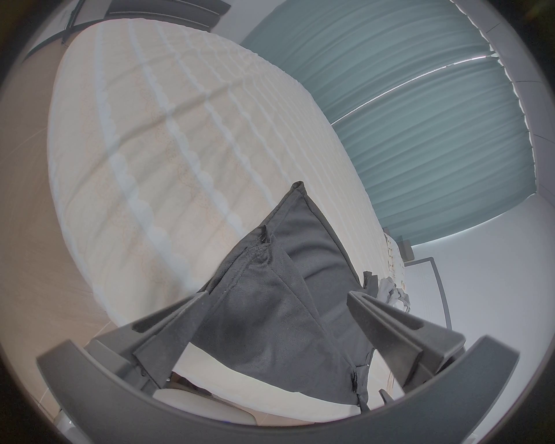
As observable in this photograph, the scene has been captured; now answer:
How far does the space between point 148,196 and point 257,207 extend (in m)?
0.130

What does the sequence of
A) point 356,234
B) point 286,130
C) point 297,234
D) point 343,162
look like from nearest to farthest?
point 297,234 → point 286,130 → point 356,234 → point 343,162

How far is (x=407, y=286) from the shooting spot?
998 mm

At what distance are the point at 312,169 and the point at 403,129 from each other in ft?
4.424

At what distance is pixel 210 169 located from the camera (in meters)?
0.166

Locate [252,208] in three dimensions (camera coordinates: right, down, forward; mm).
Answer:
(-33, -18, 195)

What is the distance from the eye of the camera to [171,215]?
12.2 cm

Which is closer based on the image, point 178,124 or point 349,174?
point 178,124

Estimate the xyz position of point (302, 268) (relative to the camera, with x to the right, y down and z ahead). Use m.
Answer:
(0.039, 0.071, 0.223)

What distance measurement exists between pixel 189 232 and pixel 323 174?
1.385 ft

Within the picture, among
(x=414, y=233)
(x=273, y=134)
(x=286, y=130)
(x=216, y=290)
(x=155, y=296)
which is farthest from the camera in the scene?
(x=414, y=233)

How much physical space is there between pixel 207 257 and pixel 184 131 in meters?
0.153

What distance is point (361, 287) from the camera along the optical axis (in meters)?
0.395

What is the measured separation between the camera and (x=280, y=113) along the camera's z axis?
37.0 cm

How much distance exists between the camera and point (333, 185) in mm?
477

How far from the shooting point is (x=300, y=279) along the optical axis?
198mm

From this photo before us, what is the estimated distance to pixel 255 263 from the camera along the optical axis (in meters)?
0.168

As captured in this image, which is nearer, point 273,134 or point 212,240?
point 212,240

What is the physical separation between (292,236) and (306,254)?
0.135ft

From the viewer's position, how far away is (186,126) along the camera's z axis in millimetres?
152

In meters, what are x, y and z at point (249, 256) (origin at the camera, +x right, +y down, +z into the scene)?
(-0.031, 0.038, 0.164)

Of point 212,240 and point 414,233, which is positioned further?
point 414,233

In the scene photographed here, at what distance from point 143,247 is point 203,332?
0.090 meters
